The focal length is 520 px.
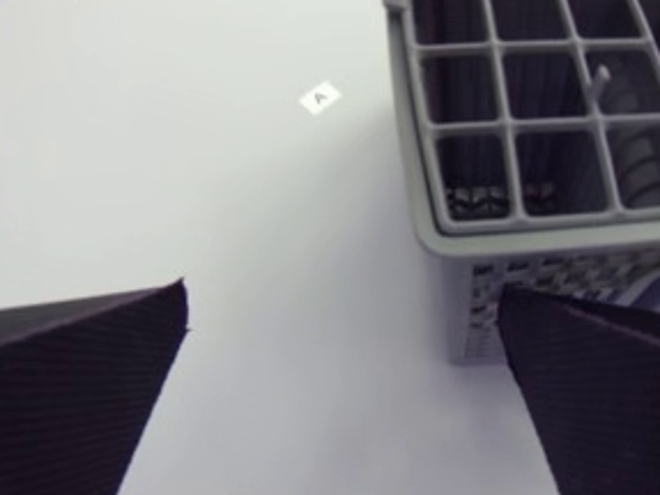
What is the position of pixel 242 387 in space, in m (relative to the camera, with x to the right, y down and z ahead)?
(-0.035, 0.057, 0.202)

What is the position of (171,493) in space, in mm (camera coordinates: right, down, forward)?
(-64, 102, 189)

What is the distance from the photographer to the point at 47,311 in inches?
2.75

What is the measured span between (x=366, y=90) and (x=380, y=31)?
4.4 centimetres

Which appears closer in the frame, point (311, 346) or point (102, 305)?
point (102, 305)

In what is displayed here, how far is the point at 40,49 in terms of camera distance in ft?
1.091

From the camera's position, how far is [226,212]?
23.7 centimetres

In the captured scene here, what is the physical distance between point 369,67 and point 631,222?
192 millimetres

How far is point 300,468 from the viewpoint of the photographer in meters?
0.185

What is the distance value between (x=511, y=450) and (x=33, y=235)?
0.256m

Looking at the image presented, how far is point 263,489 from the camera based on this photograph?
0.184 metres

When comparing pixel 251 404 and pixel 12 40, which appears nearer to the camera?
pixel 251 404

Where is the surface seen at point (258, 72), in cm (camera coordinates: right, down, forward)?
(-3.9, -9.4, 27.0)

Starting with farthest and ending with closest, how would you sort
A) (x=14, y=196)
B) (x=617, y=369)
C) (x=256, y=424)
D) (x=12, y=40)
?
1. (x=12, y=40)
2. (x=14, y=196)
3. (x=256, y=424)
4. (x=617, y=369)

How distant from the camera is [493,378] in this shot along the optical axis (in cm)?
18.3

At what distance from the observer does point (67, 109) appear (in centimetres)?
29.4

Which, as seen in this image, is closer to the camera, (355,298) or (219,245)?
(355,298)

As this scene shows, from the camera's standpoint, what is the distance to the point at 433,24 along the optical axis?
0.131 metres

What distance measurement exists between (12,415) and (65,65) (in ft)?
1.089

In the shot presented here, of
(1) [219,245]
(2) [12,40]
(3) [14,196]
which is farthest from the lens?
(2) [12,40]

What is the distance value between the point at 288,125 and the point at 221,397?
0.132 meters

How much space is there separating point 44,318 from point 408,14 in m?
0.108

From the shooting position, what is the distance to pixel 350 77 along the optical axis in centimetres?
25.6
